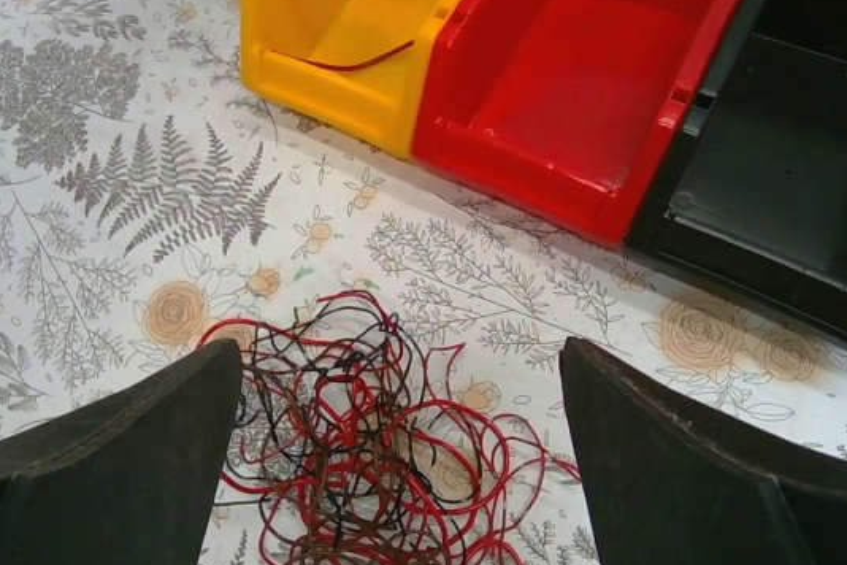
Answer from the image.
Input: To put the red plastic bin @ x=574, y=49 where the black plastic bin @ x=776, y=205 is, should it go right or left in the photo?
A) right B) left
Output: A
Input: If we drive the gripper forward 140mm, do the fingertips stop short of the point where they'd be even with the red plastic bin @ x=574, y=49?
A) Yes B) No
Output: A
Input: is the black plastic bin @ x=776, y=205 down or up from the red plastic bin @ x=574, y=49 in the frame
A) down B) up
Output: A
